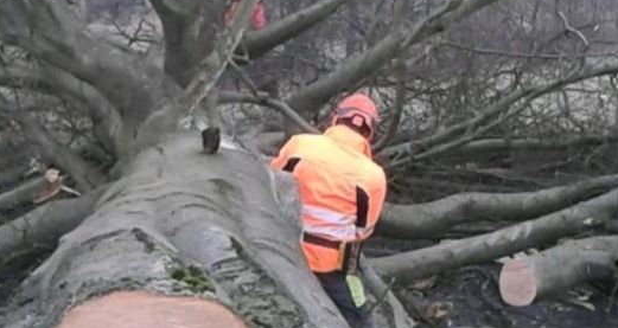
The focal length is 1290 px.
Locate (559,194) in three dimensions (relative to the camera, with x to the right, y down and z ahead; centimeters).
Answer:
(123, 15, 630)

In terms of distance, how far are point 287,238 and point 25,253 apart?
191 centimetres

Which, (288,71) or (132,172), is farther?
(288,71)

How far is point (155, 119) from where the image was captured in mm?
5273

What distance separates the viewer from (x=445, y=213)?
19.8ft

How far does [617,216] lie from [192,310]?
4447 mm

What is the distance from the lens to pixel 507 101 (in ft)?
22.4

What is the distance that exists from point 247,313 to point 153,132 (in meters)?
2.77

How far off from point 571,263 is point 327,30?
287 cm

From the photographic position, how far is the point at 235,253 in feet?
10.3

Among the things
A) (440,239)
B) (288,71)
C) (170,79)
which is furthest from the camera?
(288,71)

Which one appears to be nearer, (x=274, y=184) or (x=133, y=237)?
(x=133, y=237)

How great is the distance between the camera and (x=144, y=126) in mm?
5299

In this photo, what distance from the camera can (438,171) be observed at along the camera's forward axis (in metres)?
7.08

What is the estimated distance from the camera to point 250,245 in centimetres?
356

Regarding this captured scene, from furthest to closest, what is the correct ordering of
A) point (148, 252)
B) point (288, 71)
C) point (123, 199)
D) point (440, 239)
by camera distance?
point (288, 71) → point (440, 239) → point (123, 199) → point (148, 252)

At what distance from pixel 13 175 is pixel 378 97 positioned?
7.06 ft

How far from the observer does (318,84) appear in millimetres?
6509

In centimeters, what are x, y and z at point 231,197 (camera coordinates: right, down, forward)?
(-24, 10, 405)

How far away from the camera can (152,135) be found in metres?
5.21

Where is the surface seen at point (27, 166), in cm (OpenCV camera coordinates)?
(-148, 1, 680)

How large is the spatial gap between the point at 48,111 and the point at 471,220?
7.62 feet

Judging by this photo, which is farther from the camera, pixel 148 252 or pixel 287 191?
pixel 287 191
